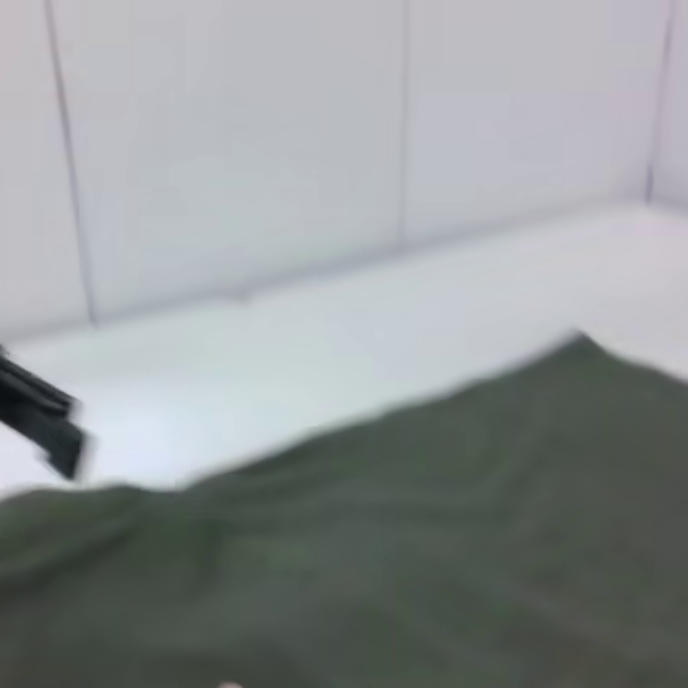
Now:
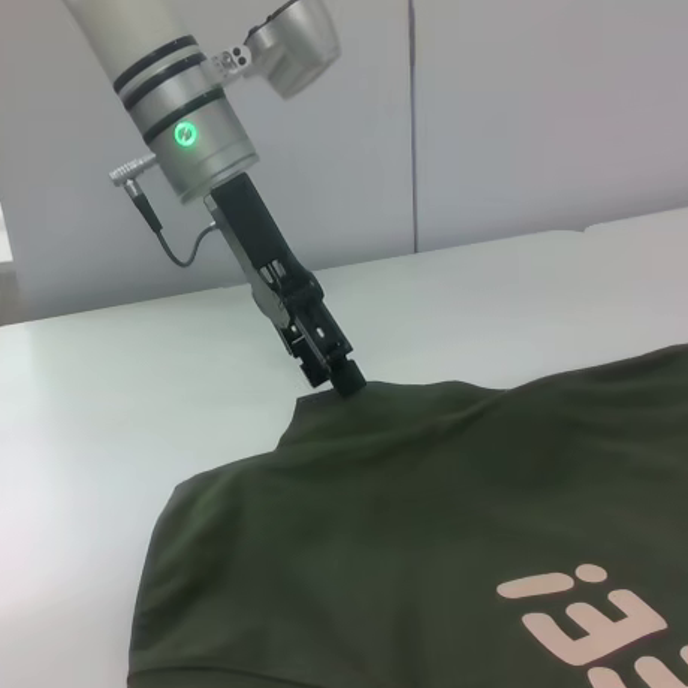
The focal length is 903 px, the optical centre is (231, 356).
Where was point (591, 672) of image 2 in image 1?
out of view
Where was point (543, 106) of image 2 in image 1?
[205, 189]
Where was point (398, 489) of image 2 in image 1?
[52, 619]
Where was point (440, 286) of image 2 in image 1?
[115, 370]
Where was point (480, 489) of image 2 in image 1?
[135, 608]
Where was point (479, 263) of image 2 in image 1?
[154, 343]
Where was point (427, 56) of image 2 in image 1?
[88, 140]
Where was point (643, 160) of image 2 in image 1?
[300, 237]
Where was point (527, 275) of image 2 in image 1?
[198, 355]
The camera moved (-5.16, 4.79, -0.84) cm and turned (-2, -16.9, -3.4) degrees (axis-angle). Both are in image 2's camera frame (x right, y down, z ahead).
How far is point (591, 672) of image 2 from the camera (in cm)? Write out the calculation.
Same point in image 1: out of view, so can't triangulate
Depth by eye ≈ 38.2 cm
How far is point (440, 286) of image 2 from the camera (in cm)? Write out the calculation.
Same point in image 1: (115, 370)
Lens distortion: small
Without the rotation = (115, 370) rotated by (2, 16.9, 3.4) degrees = (384, 339)
Shift in x = 384 - 440 = -56 px
Pixels from centre = 384 - 231 = 153 px
Depth = (focal length × move right - pixels from centre × move ahead) / shift = (903 × (-5.16) - 153 × (-0.84)) / (-56) = (-4659.48 - (-128.52)) / (-56) = -4530.96 / (-56) = 80.9 cm
